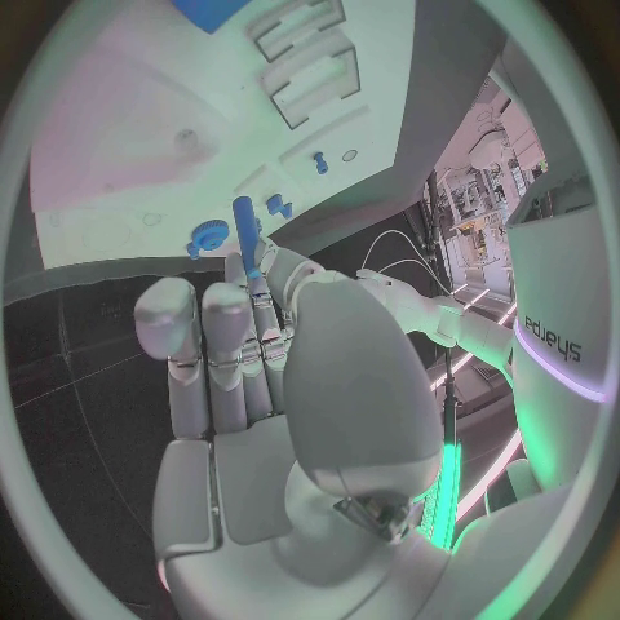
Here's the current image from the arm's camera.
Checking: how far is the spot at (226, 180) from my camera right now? It's roughly 17.0 cm from the lens.
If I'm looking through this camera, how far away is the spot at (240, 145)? Depth: 13.4 cm.
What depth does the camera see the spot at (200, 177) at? 14.5 cm, roughly.
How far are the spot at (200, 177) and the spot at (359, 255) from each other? Best guess: 67.8 cm.
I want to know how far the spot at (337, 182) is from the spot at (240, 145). Approximately 18.8 cm.
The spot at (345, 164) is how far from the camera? 22.2 cm from the camera.
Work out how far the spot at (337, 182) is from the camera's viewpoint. 27.0 cm or so.
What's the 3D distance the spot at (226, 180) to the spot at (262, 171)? Around 4.4 cm, point to point.
